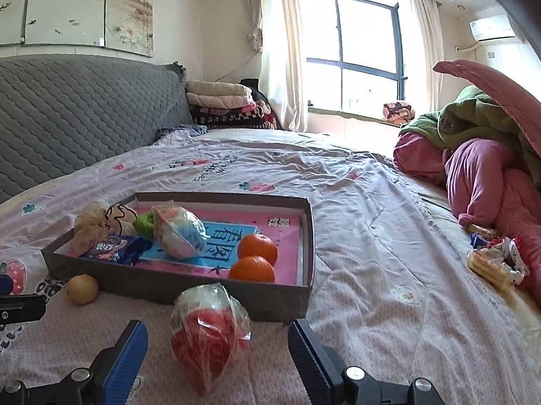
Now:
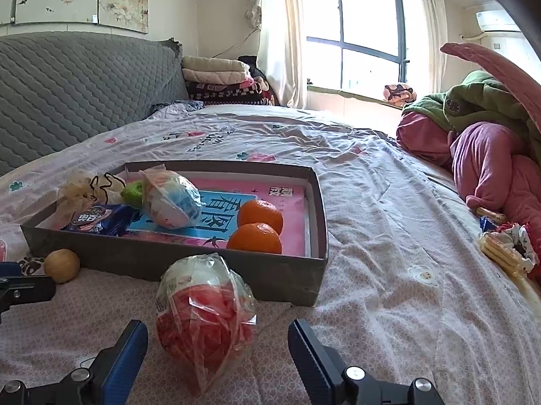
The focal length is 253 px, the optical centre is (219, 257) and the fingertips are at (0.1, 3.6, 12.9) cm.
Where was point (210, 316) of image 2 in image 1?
[214, 333]
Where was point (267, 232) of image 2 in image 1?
[262, 264]
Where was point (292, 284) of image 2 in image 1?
[283, 307]
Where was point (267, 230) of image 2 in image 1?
[261, 263]
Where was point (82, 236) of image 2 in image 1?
[101, 264]
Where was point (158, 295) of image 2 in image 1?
[172, 316]
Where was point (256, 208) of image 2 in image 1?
[254, 242]
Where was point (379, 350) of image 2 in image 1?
[355, 361]
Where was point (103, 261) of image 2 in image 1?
[120, 286]
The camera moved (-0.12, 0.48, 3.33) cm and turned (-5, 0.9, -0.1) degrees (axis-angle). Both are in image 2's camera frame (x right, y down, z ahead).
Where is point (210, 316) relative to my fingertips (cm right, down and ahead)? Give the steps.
Same point in image 1: (214, 333)
Lens distortion: small
With the camera's turn undone = (214, 333) rotated by (5, -0.9, 0.1) degrees = (210, 310)
Shift in y = 310 - 316 = -6 px, too small to triangulate
Depth by eye ≈ 10.4 cm
Right of the camera = (x - centre x) × depth / focal length = (210 - 219) × 10.4 / 253 = -0.4 cm
Down from the camera = (y - centre y) × depth / focal length = (316 - 257) × 10.4 / 253 = 2.4 cm
Offset = (right, down, depth) - fingertips = (-0.4, 2.4, 10.4) - (0.1, 3.6, 12.9) = (-0.5, -1.2, -2.5) cm
Between the fingers? maybe
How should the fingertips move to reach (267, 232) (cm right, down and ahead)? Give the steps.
Same point in image 1: (262, 264)
Lens distortion: small
With the camera's turn undone = (262, 264) rotated by (5, -0.9, 0.1) degrees = (258, 242)
Shift in y = 242 - 232 = 10 px
Pixels from centre = 242 - 257 = -15 px
Depth = (focal length × move down - pixels from centre × move ahead) / shift = (253 × 0.48 - (-15) × 3.33) / 10 = (121.44 - (-49.95)) / 10 = 171.39 / 10 = 17.1 cm
Right of the camera = (x - centre x) × depth / focal length = (267 - 219) × 17.1 / 253 = 3.2 cm
Down from the camera = (y - centre y) × depth / focal length = (232 - 257) × 17.1 / 253 = -1.7 cm
Offset = (right, down, depth) - fingertips = (3.2, -1.7, 17.1) - (0.1, 3.6, 12.9) = (3.1, -5.3, 4.2) cm
Between the fingers? no
